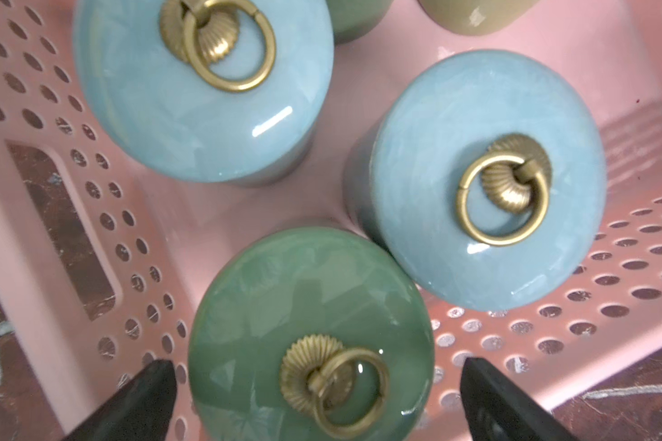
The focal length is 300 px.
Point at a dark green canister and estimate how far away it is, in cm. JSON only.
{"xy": [306, 305], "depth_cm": 8.9}
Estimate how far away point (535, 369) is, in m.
0.114
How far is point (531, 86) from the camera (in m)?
0.094
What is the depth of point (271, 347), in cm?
8.8
